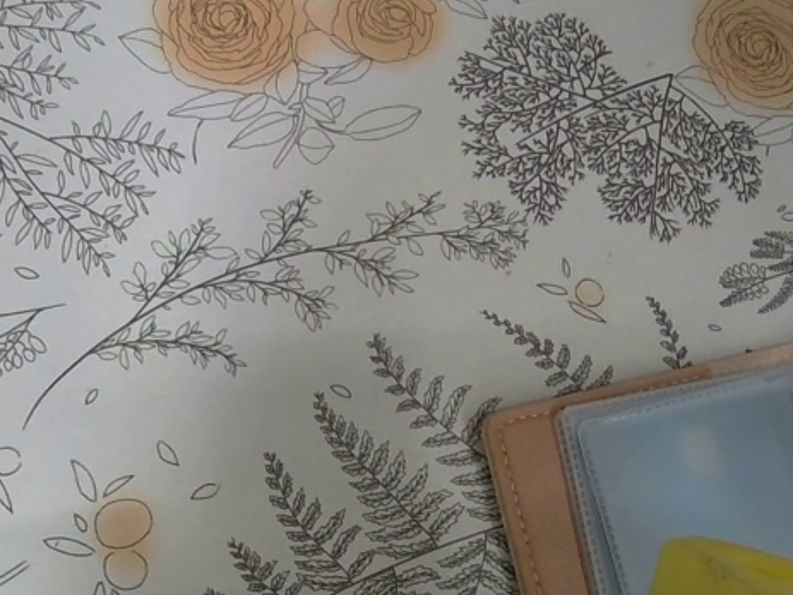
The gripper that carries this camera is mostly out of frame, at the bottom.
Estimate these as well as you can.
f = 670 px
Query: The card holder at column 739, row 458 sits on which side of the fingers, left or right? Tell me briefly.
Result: The card holder at column 739, row 458? right.
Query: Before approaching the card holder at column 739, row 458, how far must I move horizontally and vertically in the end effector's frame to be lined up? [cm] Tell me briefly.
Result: Move 10.0 centimeters right and 2.2 centimeters down.
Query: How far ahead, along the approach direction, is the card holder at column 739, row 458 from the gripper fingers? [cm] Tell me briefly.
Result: 5.8 centimeters or so.
